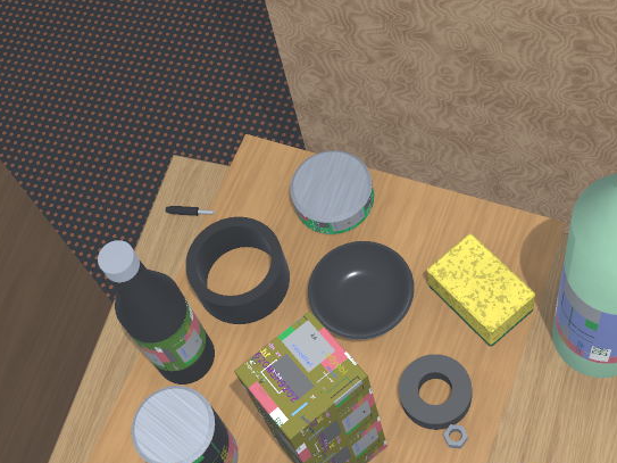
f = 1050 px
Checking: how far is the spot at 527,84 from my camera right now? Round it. 1.37 metres
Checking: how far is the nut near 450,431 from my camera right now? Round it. 0.97 metres
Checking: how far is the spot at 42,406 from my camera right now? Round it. 1.61 metres
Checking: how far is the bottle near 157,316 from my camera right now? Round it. 0.91 metres
